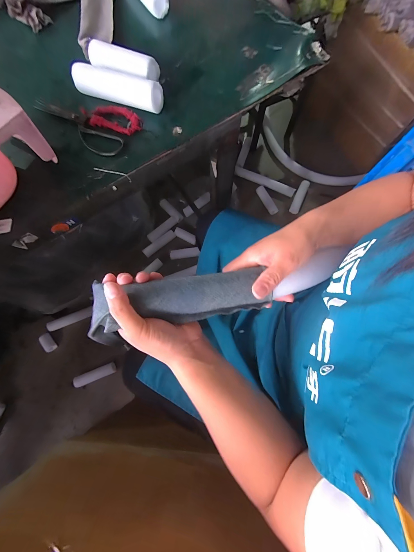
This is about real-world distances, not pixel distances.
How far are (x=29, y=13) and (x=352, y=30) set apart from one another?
1.146m

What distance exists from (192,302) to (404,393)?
0.583ft

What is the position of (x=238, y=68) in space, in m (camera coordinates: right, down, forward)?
(0.064, -0.423, 0.450)

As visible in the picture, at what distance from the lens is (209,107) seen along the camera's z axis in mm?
425

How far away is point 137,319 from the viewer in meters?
0.219

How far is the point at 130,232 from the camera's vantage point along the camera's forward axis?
95.3 cm

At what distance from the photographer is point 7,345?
0.947 meters

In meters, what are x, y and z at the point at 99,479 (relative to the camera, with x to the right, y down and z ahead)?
(-0.178, 0.336, 0.364)

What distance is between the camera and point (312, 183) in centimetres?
116.4

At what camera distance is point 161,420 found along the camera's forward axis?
0.607 metres

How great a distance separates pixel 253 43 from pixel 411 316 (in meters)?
0.595

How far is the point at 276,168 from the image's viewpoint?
1224 millimetres

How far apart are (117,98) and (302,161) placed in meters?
1.178

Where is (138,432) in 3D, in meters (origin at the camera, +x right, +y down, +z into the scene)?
(-0.165, 0.377, 0.532)

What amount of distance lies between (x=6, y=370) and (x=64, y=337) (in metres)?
0.245

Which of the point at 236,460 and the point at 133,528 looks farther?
the point at 133,528

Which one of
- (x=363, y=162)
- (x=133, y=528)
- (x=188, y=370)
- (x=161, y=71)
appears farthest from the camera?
(x=363, y=162)

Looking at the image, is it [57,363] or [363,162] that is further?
[363,162]

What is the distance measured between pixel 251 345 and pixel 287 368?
8.4 cm

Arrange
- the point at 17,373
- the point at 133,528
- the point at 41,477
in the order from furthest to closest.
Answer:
the point at 17,373, the point at 41,477, the point at 133,528

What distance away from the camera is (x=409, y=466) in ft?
0.412

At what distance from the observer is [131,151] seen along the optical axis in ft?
1.297

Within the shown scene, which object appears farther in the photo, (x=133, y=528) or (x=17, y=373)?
(x=17, y=373)
